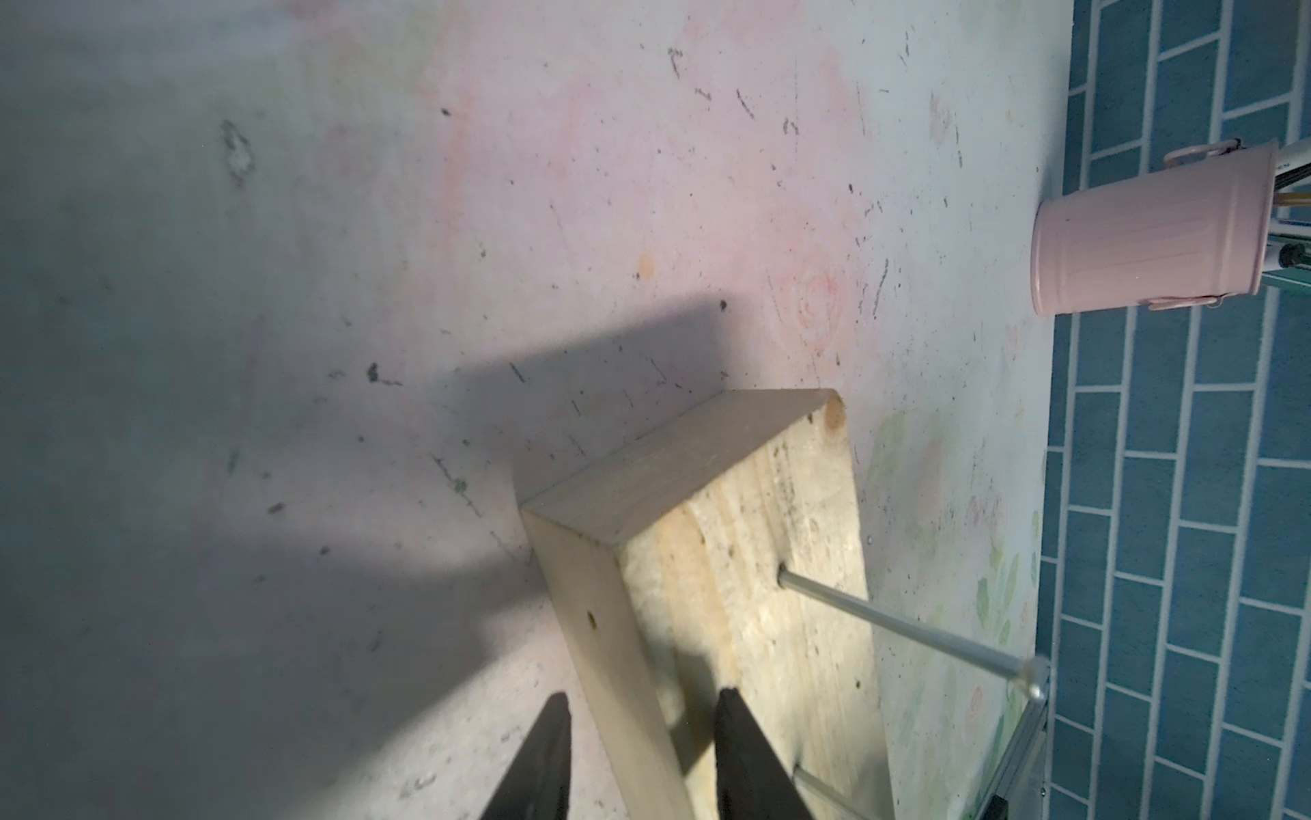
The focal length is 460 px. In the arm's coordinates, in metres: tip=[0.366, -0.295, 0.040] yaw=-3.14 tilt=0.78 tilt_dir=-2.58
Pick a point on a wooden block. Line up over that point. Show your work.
Wooden block: at (752, 568)
Where the gripper would land: (641, 700)
Offset right in the image ≈ 0.020 m
Offset up in the image ≈ 0.024 m
Image right, in the arm's axes = (cos(yaw), sin(yaw)) = (cos(-3.14), sin(-3.14)) = (-1.000, -0.002)
Image up, in the arm's axes = (-sin(yaw), cos(yaw)) = (0.002, -1.000)
Move = offset right × image right + offset up × image up = 0.020 × (-1.000, -0.002) + 0.024 × (0.002, -1.000) = (-0.020, -0.024) m
Target = tip + move = (0.366, -0.295) + (-0.020, -0.024) = (0.346, -0.319) m
Distance to move = √((-0.020)² + (-0.024)²) = 0.031 m
Lined up already (within 0.02 m)? 0.031 ≥ 0.02, so no
